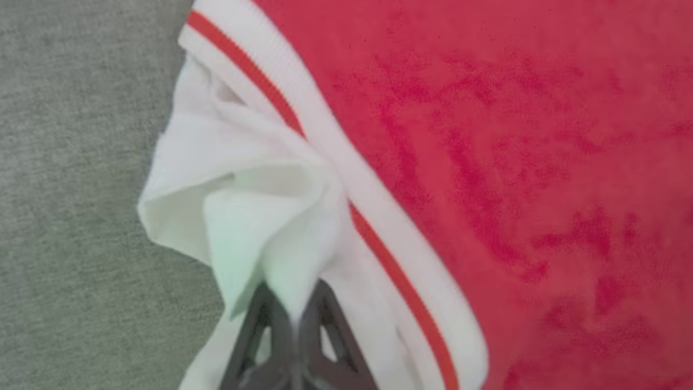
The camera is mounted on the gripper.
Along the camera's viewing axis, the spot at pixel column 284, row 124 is 139mm out.
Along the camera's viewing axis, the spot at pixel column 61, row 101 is 146mm out.
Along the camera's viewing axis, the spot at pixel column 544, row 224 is 163mm out.
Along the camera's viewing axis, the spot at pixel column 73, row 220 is 147mm out.
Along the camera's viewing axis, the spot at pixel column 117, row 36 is 148mm out.
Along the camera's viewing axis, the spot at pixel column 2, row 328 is 144mm out.
